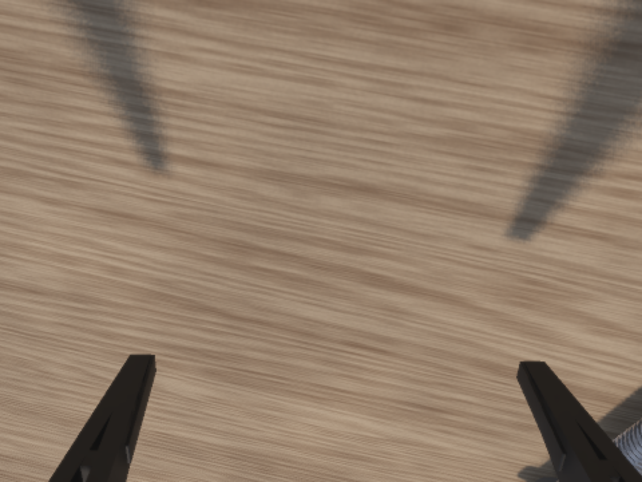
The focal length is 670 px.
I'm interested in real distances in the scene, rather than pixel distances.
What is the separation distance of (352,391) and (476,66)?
0.118m

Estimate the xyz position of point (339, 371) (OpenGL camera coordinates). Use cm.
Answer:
(0.5, -3.8, -19.9)

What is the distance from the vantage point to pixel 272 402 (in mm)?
220

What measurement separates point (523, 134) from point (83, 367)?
16.7 centimetres

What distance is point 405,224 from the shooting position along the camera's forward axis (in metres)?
0.149

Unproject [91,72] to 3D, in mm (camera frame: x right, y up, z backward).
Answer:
(-46, 33, -131)

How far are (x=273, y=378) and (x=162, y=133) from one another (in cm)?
9.6

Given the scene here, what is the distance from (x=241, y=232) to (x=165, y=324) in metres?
0.053

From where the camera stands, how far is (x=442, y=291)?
164 millimetres

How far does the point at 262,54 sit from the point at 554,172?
0.060 m

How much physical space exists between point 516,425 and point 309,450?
0.250 feet

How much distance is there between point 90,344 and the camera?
0.213 m

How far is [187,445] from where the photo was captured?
258mm

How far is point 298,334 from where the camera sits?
188mm

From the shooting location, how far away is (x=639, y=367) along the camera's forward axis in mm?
173

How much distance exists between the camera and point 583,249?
14.6 centimetres

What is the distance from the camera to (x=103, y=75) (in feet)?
0.430

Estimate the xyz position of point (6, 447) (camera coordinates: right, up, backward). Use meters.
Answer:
(-0.143, -0.094, -0.297)
